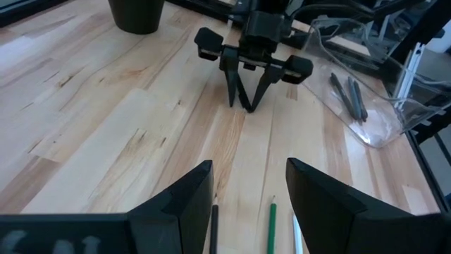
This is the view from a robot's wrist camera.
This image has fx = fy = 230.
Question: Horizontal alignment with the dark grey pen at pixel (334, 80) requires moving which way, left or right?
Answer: right

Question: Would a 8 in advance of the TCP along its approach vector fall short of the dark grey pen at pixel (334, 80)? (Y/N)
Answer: Y

